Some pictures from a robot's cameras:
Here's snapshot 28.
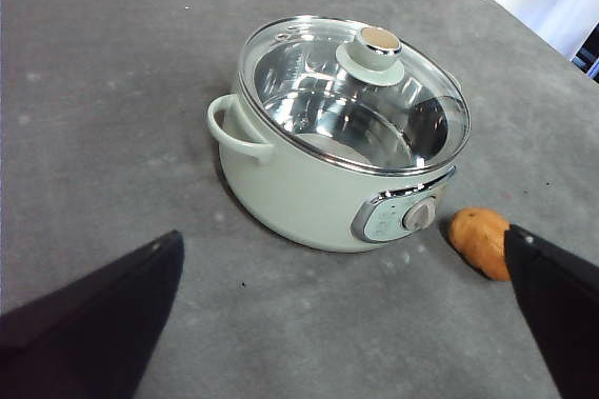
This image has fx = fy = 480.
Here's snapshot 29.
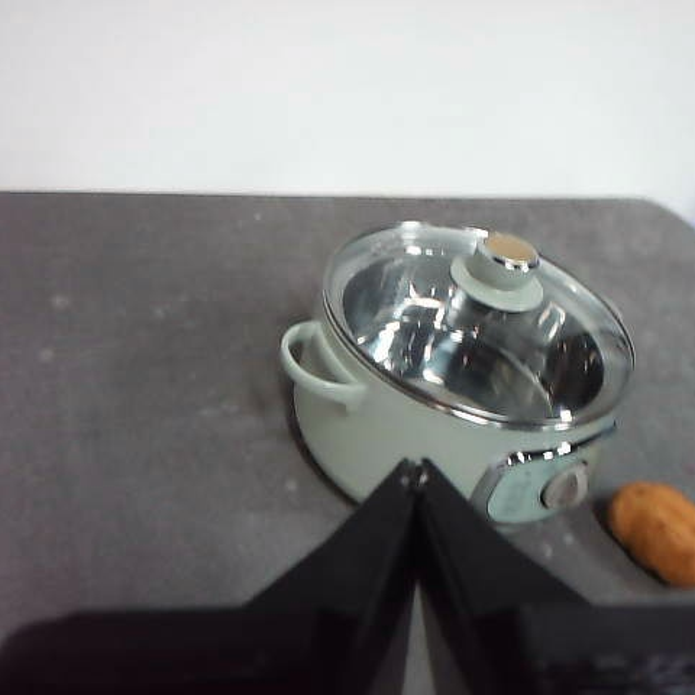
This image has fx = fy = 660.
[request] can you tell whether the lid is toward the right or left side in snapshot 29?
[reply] right
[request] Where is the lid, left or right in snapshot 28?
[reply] right
